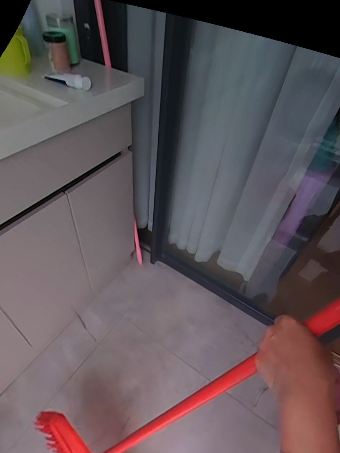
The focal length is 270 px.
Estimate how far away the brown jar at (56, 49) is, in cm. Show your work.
Edges: (53, 31), (61, 73)
True size ~ 12.2 cm
Size in the image = sqrt((61 - 53)**2 + (73 - 31)**2) = 43 px
Distance from the camera = focal length * true size / size in the image = 270 * 12.2 / 43 = 76.6 cm
